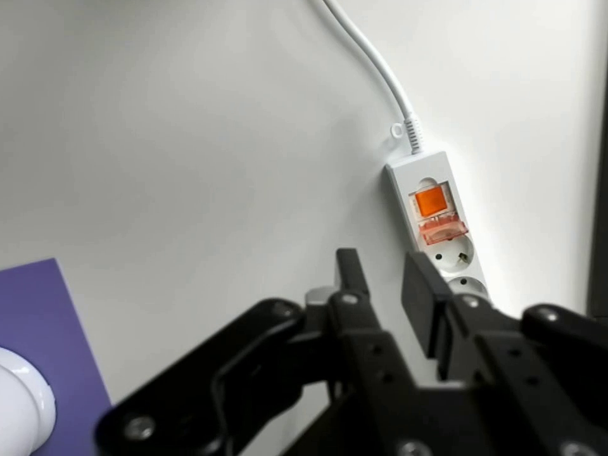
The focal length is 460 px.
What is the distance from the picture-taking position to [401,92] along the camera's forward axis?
39.1cm

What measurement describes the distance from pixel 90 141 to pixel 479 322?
0.412 m

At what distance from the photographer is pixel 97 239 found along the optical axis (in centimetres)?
45.6

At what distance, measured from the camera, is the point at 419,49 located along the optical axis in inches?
15.40

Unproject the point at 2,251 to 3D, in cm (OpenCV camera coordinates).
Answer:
(-30.5, 2.4, 46.8)

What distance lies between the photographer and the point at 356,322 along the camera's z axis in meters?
0.116

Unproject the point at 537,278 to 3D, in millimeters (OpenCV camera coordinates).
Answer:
(215, 47, 430)

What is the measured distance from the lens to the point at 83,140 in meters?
0.434

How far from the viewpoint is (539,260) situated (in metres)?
0.426

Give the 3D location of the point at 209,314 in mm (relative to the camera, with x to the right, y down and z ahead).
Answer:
(-95, 87, 464)

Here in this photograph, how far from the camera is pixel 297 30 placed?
1.298ft

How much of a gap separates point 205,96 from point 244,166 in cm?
7.0

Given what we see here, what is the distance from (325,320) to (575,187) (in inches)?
14.51

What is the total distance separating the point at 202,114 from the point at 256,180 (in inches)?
2.97

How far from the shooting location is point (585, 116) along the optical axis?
39.3 cm

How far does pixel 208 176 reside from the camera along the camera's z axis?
43.0 centimetres

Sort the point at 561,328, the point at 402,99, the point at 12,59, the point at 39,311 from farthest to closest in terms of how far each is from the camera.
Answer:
the point at 39,311
the point at 12,59
the point at 402,99
the point at 561,328

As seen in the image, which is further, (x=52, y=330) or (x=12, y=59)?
(x=52, y=330)

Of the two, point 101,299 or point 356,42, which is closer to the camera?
point 356,42

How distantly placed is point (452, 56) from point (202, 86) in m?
0.216

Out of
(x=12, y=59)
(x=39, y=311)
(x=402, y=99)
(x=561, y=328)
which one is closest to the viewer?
(x=561, y=328)

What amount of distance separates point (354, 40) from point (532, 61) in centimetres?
14.8
